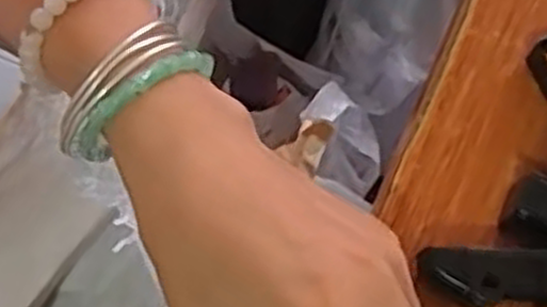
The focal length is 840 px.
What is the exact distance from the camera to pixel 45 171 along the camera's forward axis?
1.197 ft

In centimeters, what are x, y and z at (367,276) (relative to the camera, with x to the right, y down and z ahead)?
(2.6, 3.5, 24.1)

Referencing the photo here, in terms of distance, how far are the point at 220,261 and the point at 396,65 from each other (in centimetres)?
59.2

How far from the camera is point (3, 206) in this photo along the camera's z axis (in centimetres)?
36.2

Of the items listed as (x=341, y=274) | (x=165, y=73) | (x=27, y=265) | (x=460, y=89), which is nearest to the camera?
(x=341, y=274)

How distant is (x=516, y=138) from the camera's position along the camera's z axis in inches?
13.02

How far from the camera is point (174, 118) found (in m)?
0.270

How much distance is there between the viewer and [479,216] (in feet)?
1.046

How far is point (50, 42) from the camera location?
0.293m

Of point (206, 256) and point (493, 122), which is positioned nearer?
point (206, 256)

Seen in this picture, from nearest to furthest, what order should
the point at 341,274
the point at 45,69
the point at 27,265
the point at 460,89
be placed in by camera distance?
the point at 341,274 < the point at 45,69 < the point at 460,89 < the point at 27,265

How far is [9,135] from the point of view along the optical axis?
0.325m

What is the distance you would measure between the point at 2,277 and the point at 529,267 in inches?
8.85

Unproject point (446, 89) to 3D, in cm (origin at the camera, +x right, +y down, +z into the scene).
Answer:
(6.8, -2.6, 33.5)

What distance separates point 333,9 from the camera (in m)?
0.834

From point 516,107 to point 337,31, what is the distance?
1.645ft

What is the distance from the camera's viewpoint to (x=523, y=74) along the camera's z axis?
340mm

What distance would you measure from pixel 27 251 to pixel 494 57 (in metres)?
0.219

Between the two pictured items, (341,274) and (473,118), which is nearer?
(341,274)

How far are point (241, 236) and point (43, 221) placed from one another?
0.536ft

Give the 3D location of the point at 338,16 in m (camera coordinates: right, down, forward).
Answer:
(0.064, -0.135, 0.829)

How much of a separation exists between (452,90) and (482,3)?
41mm
